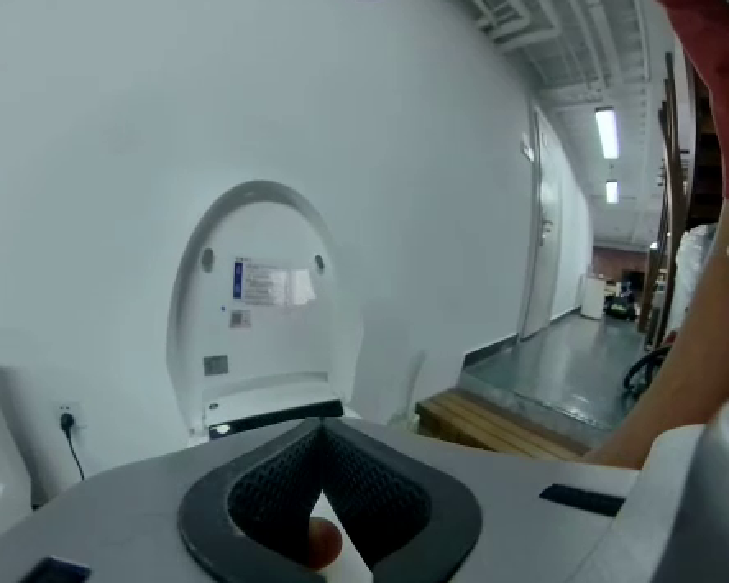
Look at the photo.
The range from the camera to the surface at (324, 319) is 23.9 in.
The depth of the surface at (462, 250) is 46.0 in.
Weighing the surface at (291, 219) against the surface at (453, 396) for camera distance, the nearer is the surface at (291, 219).
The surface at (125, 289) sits 14.4 in from the camera.
